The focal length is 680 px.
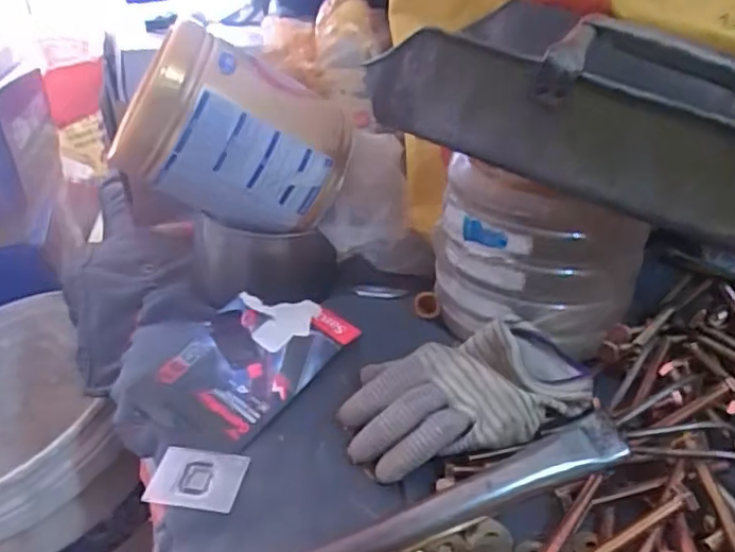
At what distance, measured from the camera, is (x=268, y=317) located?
1.764ft

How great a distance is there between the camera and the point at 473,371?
0.471 meters

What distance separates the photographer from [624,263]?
50.4 cm

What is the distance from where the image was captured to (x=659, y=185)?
42.7cm

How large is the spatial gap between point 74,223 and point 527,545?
1.297 meters

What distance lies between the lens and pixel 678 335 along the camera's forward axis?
0.557 m

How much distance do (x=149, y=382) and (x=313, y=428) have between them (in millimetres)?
130

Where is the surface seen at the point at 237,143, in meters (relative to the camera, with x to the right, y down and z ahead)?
(-0.100, -0.101, 0.520)

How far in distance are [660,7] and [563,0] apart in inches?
3.28

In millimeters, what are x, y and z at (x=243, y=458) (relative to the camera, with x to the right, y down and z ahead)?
(-84, 123, 462)

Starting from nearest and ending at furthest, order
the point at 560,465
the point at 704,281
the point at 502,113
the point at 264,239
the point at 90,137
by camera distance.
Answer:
the point at 560,465, the point at 502,113, the point at 264,239, the point at 704,281, the point at 90,137

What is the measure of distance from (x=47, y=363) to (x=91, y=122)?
2.197 ft

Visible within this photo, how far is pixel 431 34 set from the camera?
17.40 inches

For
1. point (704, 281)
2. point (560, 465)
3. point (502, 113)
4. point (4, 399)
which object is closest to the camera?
point (560, 465)

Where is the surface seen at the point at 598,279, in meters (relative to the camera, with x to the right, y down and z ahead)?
(0.173, 0.003, 0.503)

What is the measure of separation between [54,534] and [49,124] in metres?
0.937

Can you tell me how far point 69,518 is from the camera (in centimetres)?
66.3

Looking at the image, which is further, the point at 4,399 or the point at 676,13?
the point at 4,399

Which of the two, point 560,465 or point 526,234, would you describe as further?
point 526,234

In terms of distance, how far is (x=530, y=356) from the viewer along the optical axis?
49.3 cm

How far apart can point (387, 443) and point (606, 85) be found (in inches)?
10.55

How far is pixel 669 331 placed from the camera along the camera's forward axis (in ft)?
1.840
